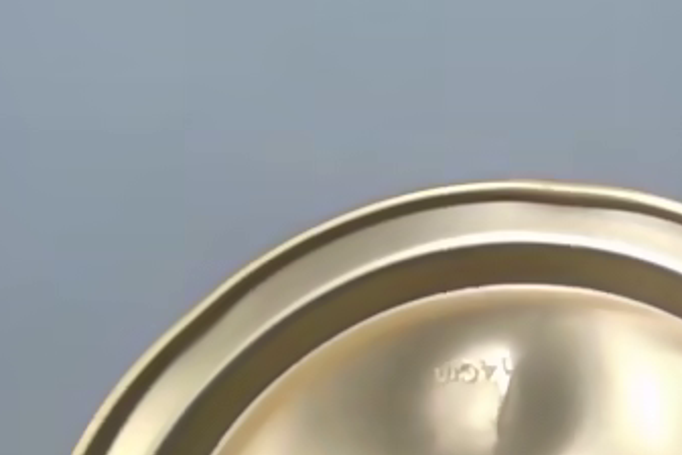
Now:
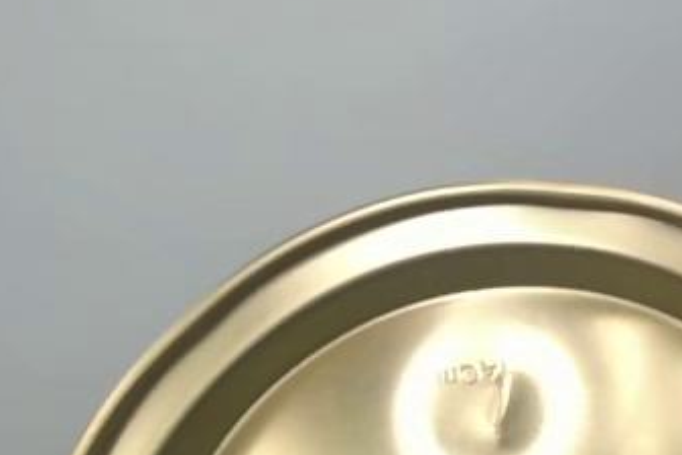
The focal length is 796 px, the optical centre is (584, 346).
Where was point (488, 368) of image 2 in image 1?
moved
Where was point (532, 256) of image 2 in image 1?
moved
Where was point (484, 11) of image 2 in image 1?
out of view
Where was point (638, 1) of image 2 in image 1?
out of view
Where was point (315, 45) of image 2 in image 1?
out of view
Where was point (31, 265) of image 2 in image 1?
out of view
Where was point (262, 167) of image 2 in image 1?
out of view
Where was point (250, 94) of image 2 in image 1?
out of view
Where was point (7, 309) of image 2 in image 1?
out of view
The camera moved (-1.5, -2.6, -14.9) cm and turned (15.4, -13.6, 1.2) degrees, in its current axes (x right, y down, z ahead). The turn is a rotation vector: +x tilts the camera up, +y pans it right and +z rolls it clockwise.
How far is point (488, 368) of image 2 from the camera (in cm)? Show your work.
In image 1: it moved, so can't triangulate
Depth ≈ 14.5 cm
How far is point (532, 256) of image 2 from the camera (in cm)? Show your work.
In image 1: it moved, so can't triangulate
Depth ≈ 14.5 cm
